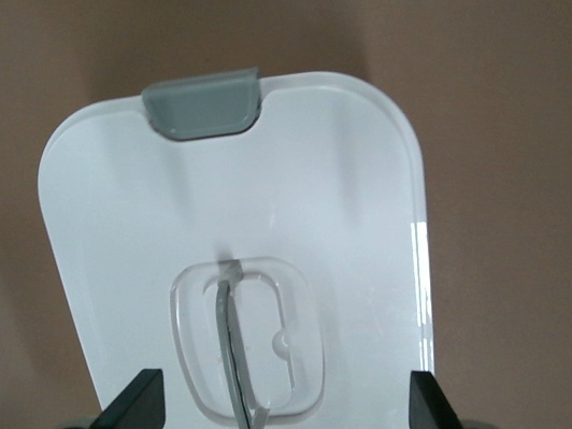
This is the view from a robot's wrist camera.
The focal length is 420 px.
how far to the white lid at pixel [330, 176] from gripper tips in each direction
[a] left by 0.020 m / down by 0.089 m / forward by 0.082 m [b] left by 0.020 m / up by 0.089 m / forward by 0.082 m [c] right by 0.020 m / up by 0.089 m / forward by 0.082 m [d] right by 0.020 m / down by 0.089 m / forward by 0.082 m
c
